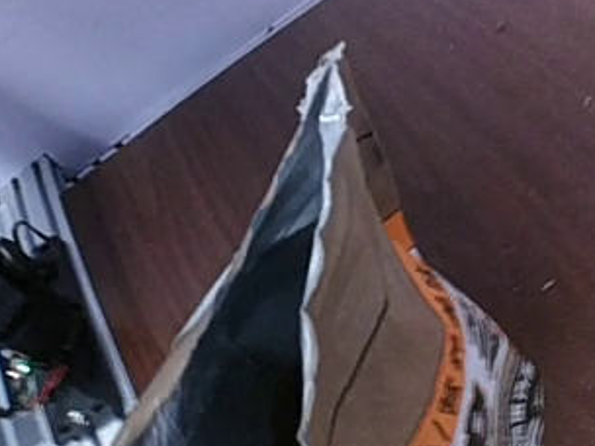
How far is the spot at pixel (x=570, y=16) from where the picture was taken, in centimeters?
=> About 51.2cm from the camera.
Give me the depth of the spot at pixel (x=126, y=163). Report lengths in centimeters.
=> I'd say 62.3cm.
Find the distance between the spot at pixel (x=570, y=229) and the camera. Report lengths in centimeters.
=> 42.7cm or so.
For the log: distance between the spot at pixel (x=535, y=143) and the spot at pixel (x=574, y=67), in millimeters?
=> Close to 80mm.
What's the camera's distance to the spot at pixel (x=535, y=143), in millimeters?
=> Estimated at 468mm.
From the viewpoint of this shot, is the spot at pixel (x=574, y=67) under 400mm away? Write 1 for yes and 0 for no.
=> 0
